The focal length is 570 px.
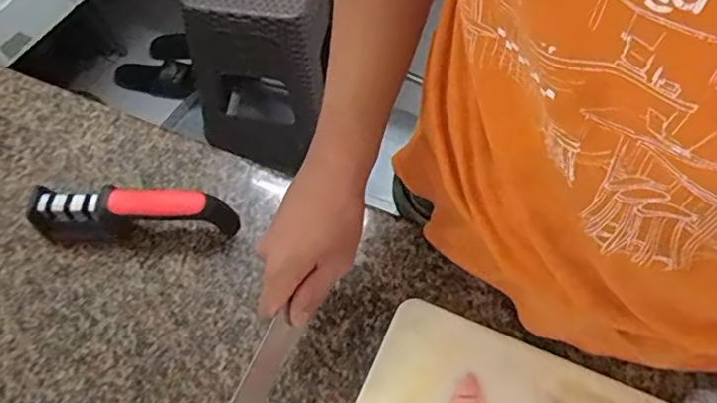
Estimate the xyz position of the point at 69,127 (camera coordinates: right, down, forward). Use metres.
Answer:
(-0.354, -0.091, 0.694)

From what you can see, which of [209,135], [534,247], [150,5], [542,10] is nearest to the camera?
[542,10]

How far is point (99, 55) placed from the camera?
67.73 inches

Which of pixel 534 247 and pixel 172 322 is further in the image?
pixel 172 322

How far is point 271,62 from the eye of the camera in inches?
51.03

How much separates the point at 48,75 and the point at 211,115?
18.06 inches

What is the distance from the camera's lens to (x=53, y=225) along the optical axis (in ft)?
1.974

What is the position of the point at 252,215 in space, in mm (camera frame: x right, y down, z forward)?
(-116, 16, 619)

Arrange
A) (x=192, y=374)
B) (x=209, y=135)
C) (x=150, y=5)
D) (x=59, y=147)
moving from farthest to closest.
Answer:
(x=150, y=5) > (x=209, y=135) > (x=59, y=147) > (x=192, y=374)

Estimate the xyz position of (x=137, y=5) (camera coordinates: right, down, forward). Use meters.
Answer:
(-0.667, -0.594, 1.712)

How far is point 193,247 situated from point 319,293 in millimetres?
211

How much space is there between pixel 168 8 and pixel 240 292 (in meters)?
1.542

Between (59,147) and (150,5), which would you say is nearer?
(59,147)

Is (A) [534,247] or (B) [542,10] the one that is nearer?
(B) [542,10]

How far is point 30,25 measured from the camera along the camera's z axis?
1.167m

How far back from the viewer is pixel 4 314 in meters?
0.584

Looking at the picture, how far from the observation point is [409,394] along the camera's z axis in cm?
51.1

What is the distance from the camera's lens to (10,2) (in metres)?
1.124

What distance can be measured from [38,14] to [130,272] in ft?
2.782

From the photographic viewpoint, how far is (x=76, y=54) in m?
1.613

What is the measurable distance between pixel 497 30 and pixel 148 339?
453 millimetres

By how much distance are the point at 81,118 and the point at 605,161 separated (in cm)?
63.2

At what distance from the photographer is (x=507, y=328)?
545 mm
